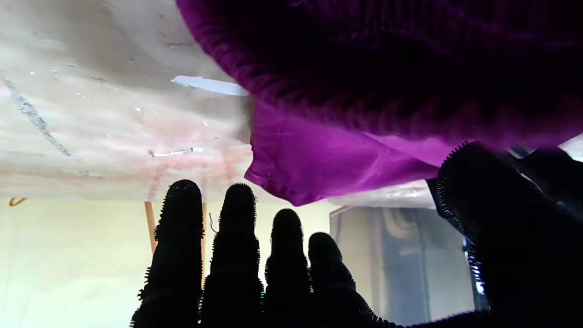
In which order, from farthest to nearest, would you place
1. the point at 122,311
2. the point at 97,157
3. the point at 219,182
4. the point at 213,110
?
the point at 122,311
the point at 219,182
the point at 97,157
the point at 213,110

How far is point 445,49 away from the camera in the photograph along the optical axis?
8.9cm

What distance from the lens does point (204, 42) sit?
8.9cm

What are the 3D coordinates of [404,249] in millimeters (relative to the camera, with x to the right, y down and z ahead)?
(323, 243, 730)

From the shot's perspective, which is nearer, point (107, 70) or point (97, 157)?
point (107, 70)

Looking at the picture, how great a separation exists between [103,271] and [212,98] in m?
0.422

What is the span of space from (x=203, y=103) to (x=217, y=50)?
0.048 meters

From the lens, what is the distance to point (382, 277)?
0.671 metres

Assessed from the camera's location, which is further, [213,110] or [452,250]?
[452,250]

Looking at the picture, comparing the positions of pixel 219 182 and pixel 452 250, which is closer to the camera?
pixel 219 182

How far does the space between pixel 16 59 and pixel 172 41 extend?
2.51 inches

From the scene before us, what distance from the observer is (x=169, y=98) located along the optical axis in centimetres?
12.7

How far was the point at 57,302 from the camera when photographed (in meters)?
0.352

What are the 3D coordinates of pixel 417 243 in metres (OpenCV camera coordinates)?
(0.375, 0.237, 0.761)

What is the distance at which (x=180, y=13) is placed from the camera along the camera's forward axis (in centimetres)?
8.0

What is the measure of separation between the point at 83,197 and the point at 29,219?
0.097m

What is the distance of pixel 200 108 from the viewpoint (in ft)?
0.451

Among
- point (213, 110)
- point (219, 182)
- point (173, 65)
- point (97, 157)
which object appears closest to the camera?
point (173, 65)

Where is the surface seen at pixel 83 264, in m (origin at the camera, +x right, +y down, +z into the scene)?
(-0.322, 0.156, 0.381)

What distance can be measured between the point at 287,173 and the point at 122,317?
1.344ft

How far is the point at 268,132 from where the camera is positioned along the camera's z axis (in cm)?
14.5

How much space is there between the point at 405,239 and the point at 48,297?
78.0 centimetres

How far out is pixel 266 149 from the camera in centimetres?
16.0
